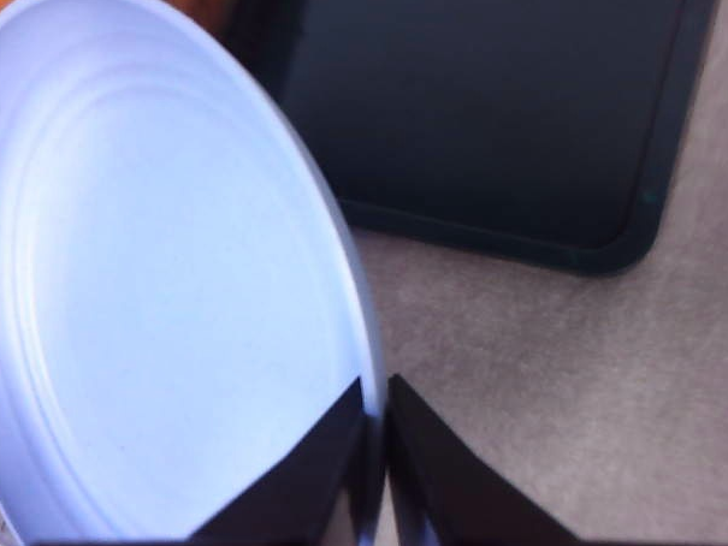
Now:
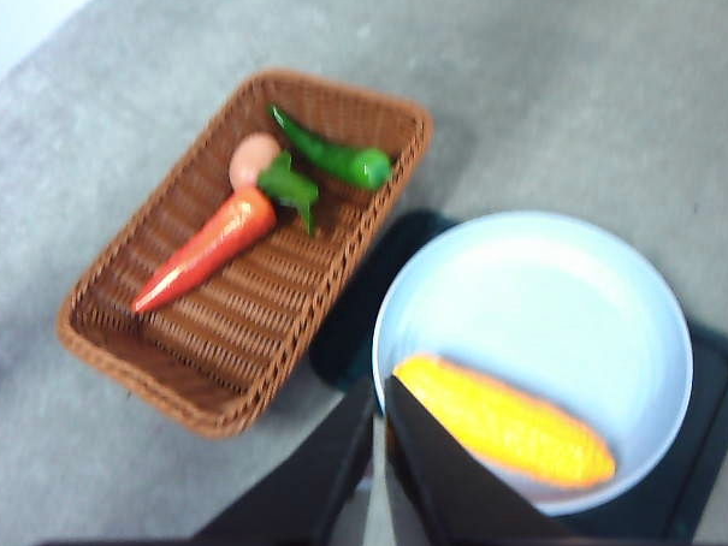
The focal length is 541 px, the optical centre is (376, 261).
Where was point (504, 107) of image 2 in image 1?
out of view
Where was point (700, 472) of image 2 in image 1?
[665, 129]
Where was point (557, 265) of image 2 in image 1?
out of view
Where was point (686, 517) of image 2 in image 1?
[655, 187]
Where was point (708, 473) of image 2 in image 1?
[675, 127]
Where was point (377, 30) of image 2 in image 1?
out of view
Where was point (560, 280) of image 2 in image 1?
out of view
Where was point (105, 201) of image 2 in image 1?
out of view
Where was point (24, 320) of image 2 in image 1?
out of view
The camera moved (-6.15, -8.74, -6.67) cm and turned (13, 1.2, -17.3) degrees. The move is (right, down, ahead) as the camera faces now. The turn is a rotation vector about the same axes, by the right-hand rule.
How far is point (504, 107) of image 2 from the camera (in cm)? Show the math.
In image 1: out of view, so can't triangulate
Depth by eye: about 50.5 cm
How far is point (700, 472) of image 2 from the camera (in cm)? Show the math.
In image 1: (665, 129)
Lens distortion: small
With the camera's turn undone = (665, 129) rotated by (-13, -1.2, 17.3) degrees = (655, 341)
Shift in y = 341 - 472 = -131 px
Pixels from centre = 341 - 261 = 80 px
Depth = (focal length * move down - pixels from centre * move ahead) / shift = (541 * (-8.74) - 80 * (-6.67)) / (-131) = (-4728.34 - (-533.6)) / (-131) = -4194.74 / (-131) = 32.0 cm
